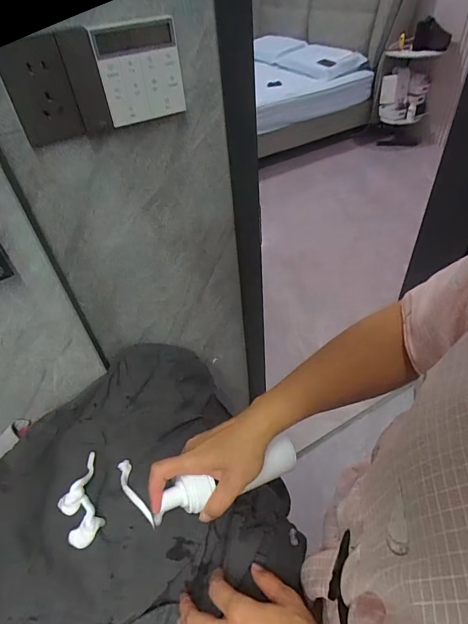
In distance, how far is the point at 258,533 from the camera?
41.7 centimetres

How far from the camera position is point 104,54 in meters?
0.358

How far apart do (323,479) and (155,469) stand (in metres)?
1.044

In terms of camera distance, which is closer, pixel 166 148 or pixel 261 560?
pixel 261 560

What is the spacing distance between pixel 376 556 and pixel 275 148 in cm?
276.9

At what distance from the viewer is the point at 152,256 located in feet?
1.767

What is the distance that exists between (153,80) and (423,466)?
41.7 cm

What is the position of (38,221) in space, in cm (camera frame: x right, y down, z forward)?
(-22.5, -10.4, 43.5)

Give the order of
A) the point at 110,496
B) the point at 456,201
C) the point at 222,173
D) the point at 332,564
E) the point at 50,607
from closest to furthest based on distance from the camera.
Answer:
the point at 332,564 → the point at 50,607 → the point at 110,496 → the point at 222,173 → the point at 456,201

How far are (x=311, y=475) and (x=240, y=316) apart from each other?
2.597ft

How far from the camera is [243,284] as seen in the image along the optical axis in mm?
776

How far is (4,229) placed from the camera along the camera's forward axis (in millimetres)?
335

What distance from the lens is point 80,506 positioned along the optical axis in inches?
16.38

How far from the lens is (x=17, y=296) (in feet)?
1.243

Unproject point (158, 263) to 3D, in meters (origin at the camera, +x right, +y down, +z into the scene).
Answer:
(-0.111, -0.071, 0.551)

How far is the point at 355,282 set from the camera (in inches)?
76.38

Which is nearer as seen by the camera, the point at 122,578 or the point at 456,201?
the point at 122,578

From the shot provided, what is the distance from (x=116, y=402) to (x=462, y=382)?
42.4cm

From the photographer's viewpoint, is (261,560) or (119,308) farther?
(119,308)

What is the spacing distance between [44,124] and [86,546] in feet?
1.435

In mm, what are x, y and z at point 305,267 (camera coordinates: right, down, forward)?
(368, -229, 1943)

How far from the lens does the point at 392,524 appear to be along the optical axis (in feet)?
0.709

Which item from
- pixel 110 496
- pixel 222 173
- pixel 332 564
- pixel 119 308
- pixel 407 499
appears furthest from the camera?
pixel 119 308
